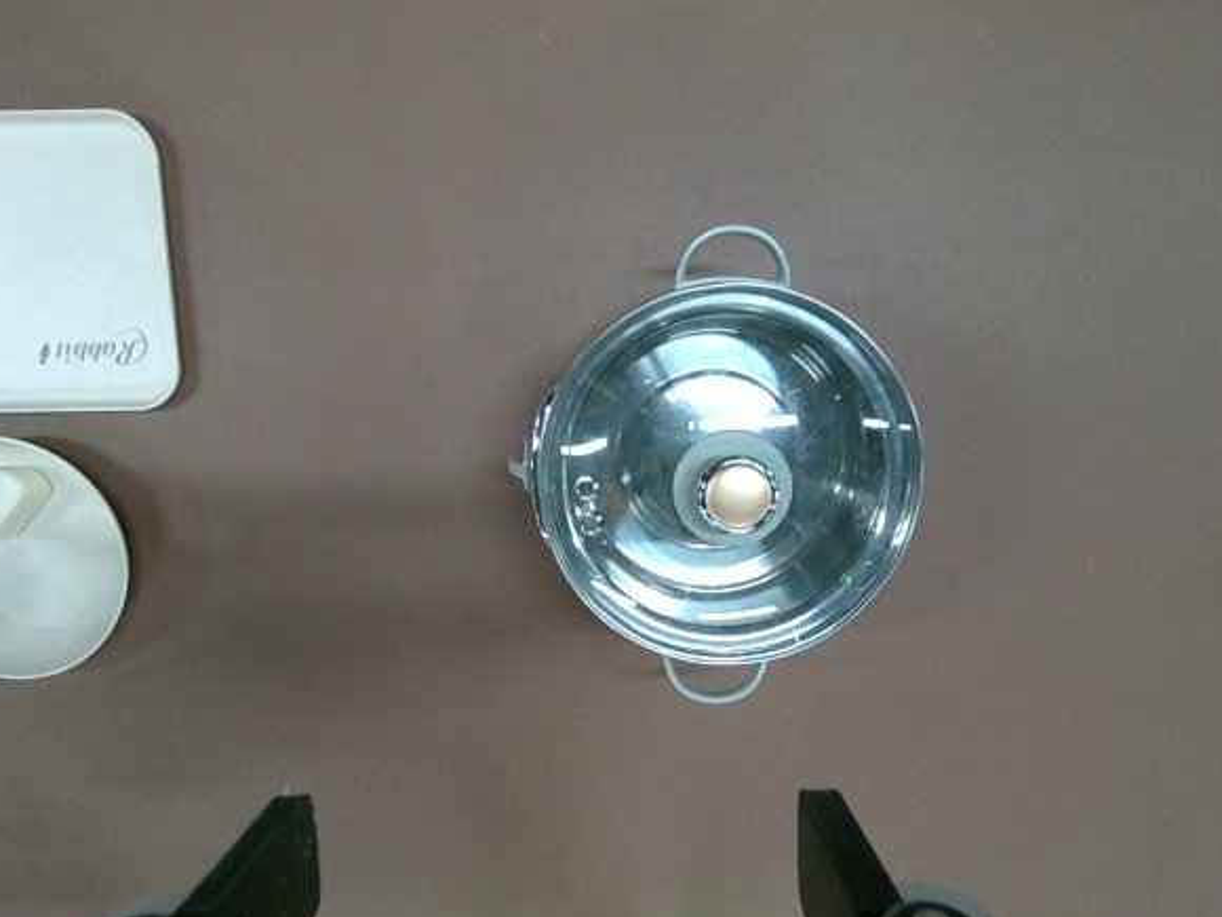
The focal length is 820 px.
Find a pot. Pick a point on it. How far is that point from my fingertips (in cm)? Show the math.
Where the fingertips would meet: pixel (558, 806), depth: about 16.4 cm
Pot: pixel (717, 469), depth: about 46.4 cm
Ahead = object depth - fingertip depth = 46.4 - 16.4 = 30.0 cm
Right of the fingertips: about 7.1 cm
Down from the fingertips: about -8.3 cm
Total distance = sqrt(ahead^2 + right^2 + down^2) = sqrt(30.0^2 + 7.1^2 + (-8.3)^2) = 31.9 cm
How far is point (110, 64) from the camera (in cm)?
59.6
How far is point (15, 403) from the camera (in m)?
0.638
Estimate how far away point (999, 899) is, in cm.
70.0
